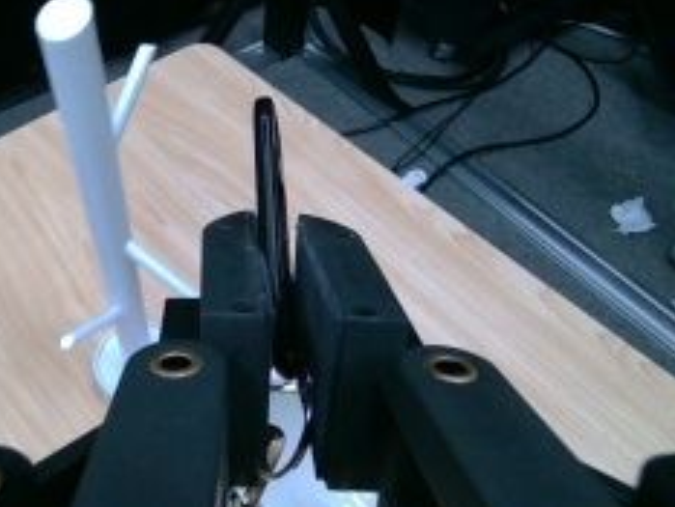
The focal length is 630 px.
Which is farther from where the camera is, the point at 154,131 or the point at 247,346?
the point at 154,131

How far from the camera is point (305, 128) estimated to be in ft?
1.835

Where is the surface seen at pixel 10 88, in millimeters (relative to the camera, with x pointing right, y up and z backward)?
(-746, 380, -1331)

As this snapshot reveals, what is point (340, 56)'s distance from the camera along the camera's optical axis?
1681mm

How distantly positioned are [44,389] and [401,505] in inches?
14.52

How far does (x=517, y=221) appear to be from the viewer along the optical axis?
4.584ft

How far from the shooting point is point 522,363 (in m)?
0.443

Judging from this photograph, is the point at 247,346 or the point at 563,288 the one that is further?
the point at 563,288

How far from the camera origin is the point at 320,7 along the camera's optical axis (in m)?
1.683

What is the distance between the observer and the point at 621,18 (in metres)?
1.925

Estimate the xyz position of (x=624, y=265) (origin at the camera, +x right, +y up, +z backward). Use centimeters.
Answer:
(56.7, -2.3, -139.0)

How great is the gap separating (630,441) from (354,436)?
0.390m

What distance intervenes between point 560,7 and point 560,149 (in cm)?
43.0

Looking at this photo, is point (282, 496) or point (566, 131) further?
point (566, 131)

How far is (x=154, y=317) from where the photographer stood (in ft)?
1.389

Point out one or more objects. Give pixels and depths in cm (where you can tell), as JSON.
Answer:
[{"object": "ring", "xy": [267, 172]}, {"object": "post", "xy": [85, 146], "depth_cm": 23.5}]

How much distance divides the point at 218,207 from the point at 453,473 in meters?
0.449

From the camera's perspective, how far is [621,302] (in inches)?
51.09
